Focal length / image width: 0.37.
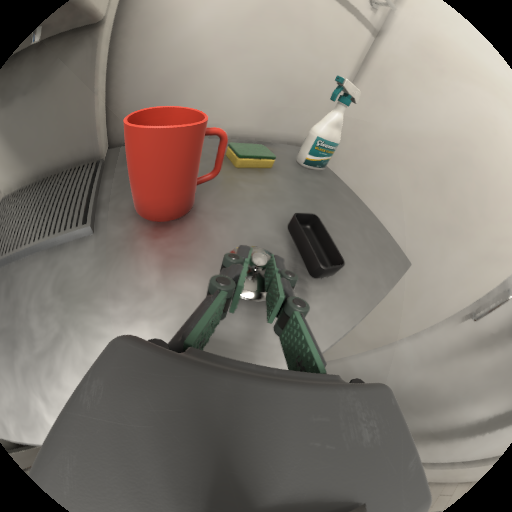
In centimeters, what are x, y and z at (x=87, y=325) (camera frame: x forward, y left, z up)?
(13.1, 17.0, -7.0)

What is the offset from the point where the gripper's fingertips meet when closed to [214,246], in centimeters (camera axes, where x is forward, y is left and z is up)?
(6.5, 5.4, 2.5)

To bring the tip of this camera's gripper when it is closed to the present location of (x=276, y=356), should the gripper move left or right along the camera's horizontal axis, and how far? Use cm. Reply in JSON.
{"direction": "right", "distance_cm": 1.9}

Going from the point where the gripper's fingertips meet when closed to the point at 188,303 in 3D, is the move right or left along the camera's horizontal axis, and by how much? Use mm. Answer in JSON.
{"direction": "left", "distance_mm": 71}

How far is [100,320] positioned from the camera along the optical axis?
14.0cm

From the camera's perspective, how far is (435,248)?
1.185ft

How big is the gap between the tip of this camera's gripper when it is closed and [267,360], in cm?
9.3

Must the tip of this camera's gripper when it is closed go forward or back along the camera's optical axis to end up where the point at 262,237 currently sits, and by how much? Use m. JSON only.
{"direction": "forward", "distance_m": 0.098}

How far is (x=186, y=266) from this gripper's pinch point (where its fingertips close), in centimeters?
8.9

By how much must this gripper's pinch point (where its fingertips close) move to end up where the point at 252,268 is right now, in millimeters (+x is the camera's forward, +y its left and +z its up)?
(23, 5, 0)

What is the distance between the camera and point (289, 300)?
0.114 meters

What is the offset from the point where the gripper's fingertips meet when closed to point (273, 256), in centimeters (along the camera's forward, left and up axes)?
(1.0, -1.5, 1.2)

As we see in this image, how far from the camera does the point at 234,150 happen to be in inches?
13.53

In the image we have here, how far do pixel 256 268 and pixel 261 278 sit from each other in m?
0.017

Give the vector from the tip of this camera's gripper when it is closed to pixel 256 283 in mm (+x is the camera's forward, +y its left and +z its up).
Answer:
(17, 1, -14)

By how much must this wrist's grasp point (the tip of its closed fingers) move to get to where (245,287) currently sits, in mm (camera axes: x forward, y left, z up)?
(12, 12, -17)

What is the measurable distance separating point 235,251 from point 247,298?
5.5 cm

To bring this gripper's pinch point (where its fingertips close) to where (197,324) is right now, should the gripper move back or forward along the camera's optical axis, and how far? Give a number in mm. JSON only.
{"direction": "back", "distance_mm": 96}

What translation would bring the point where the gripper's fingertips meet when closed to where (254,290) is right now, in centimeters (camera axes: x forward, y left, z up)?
(1.3, 0.3, -2.0)

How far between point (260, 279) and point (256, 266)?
0.019 metres
